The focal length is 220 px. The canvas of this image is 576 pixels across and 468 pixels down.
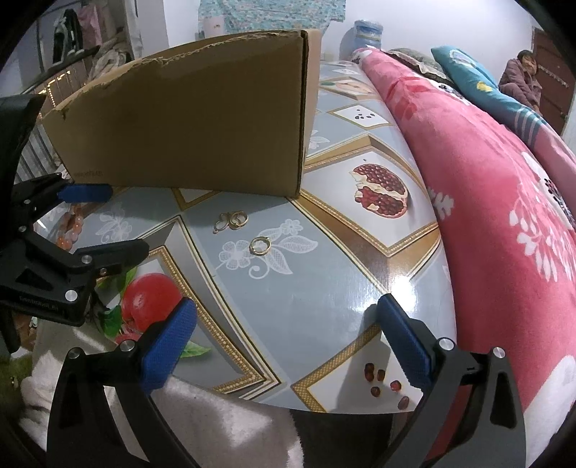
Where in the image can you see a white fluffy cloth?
[202, 425]

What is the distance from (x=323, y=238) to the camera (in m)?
0.140

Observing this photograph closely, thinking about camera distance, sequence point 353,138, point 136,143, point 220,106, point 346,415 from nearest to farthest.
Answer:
point 346,415
point 220,106
point 136,143
point 353,138

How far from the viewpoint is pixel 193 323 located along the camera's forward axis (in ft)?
0.338

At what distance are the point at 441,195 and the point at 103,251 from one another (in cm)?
30.8

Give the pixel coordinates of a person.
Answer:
(522, 76)

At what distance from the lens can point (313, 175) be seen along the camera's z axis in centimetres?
17.7

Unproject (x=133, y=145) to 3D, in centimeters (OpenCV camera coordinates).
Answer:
(-11.9, -7.3, 13.3)

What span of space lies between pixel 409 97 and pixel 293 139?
34.6 cm

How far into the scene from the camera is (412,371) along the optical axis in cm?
6.4

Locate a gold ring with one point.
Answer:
(260, 246)

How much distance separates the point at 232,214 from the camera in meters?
0.152

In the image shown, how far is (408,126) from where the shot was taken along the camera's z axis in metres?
0.287

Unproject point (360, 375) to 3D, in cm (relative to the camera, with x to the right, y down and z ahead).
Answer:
(3.8, 7.0, 9.3)

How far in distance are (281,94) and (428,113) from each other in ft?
0.952

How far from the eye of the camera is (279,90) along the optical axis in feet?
0.313

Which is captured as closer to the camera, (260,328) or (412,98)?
(260,328)

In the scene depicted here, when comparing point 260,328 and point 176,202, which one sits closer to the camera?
point 260,328

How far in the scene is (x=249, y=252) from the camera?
0.443 feet

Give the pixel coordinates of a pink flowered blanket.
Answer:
(504, 187)

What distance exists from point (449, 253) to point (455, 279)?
0.099 feet
